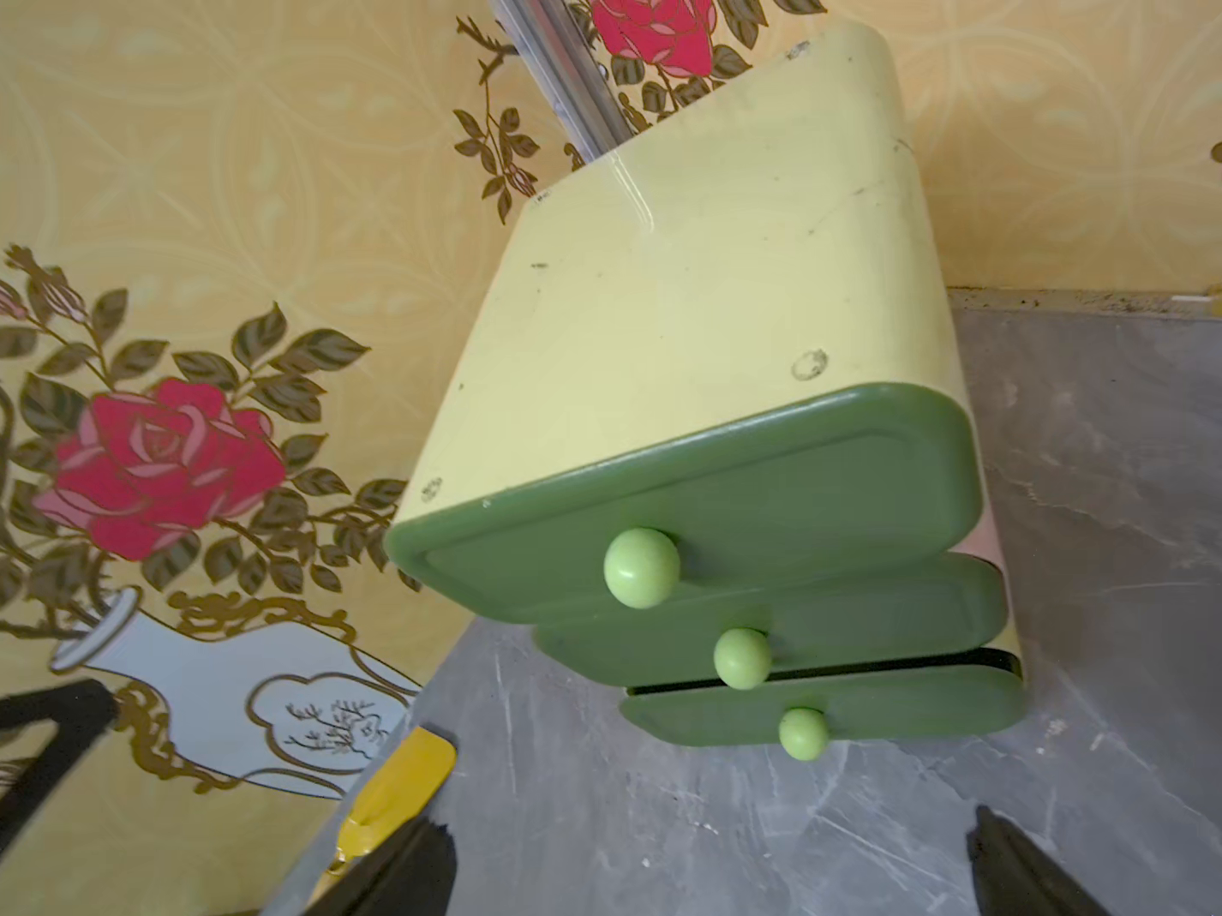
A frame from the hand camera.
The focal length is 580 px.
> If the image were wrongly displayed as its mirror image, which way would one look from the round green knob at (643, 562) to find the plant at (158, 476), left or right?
right
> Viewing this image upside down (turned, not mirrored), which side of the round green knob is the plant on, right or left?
right
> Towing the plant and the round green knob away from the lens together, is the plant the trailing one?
no
